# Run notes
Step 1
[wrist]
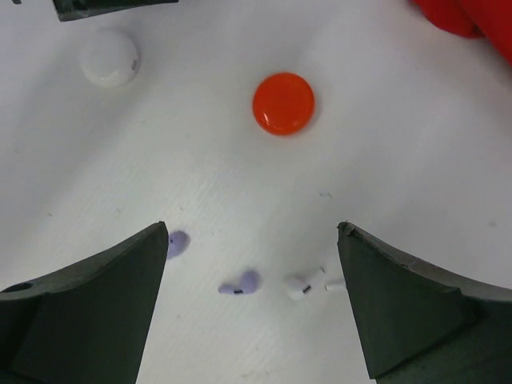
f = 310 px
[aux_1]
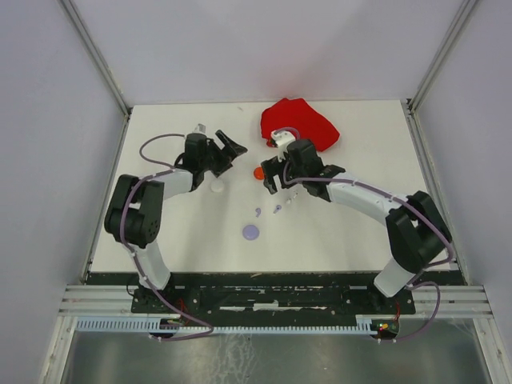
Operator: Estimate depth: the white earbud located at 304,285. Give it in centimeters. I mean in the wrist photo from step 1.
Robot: 24.2 centimeters
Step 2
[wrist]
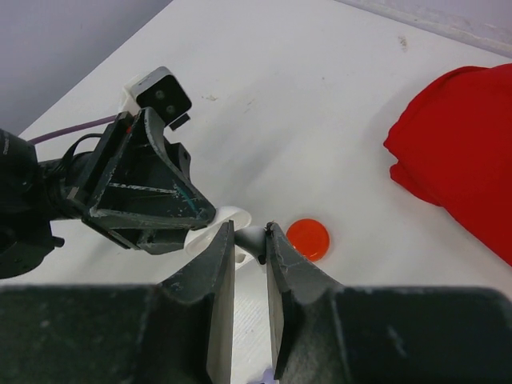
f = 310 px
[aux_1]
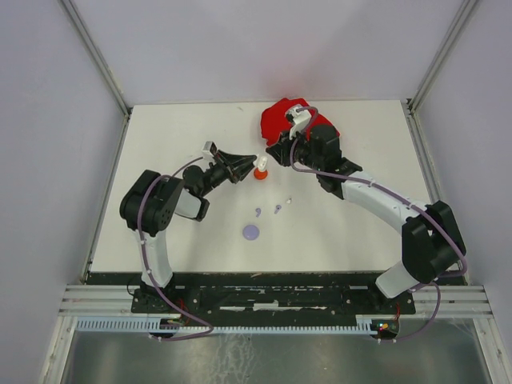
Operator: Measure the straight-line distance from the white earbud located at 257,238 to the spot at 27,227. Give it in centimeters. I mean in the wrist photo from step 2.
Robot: 23.1 centimeters
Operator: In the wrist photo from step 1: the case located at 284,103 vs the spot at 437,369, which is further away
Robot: The case located at 284,103
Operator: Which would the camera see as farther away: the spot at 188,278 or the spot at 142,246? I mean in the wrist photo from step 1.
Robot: The spot at 188,278
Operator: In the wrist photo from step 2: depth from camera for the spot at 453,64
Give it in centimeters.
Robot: 41.4 centimeters
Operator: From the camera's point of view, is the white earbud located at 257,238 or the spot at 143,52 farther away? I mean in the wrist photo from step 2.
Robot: The spot at 143,52
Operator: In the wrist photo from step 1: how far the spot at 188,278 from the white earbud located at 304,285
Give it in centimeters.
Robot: 9.6 centimeters
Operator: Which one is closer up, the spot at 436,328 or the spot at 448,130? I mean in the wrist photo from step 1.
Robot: The spot at 436,328
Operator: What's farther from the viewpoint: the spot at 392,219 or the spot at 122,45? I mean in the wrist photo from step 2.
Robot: The spot at 122,45
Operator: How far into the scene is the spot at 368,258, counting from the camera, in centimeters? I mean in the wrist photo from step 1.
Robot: 11.0 centimeters
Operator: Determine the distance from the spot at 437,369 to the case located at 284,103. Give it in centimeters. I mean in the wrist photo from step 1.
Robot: 19.8 centimeters
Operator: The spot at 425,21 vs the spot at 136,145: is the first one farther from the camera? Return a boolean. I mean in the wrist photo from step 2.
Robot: True
